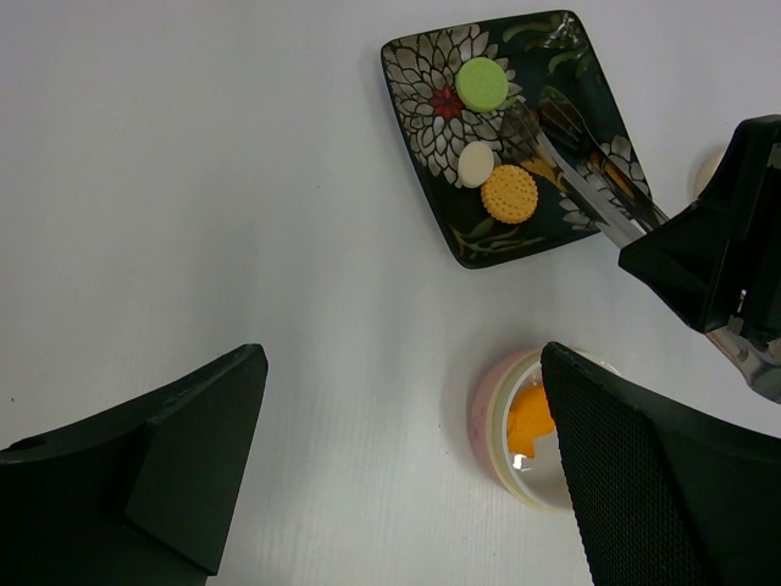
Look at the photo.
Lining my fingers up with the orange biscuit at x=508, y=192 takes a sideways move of 8 centimeters right.
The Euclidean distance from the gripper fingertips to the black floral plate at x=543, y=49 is 37 centimeters.
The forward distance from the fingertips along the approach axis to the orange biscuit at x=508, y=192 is 22 centimeters.
